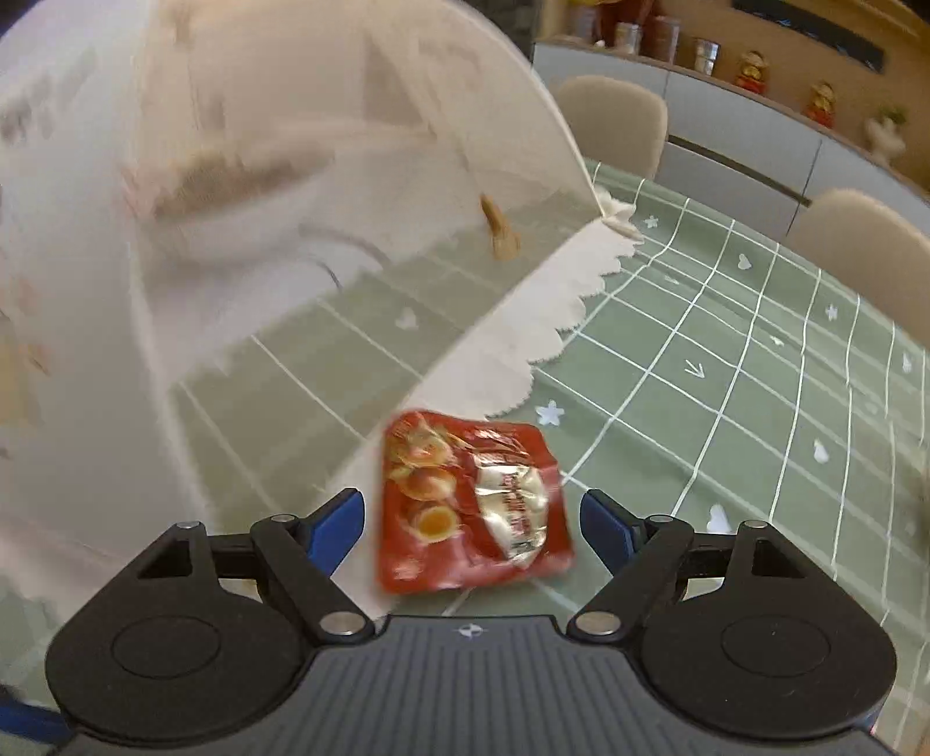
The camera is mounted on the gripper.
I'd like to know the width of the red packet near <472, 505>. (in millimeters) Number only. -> 67
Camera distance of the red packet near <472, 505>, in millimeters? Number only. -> 151
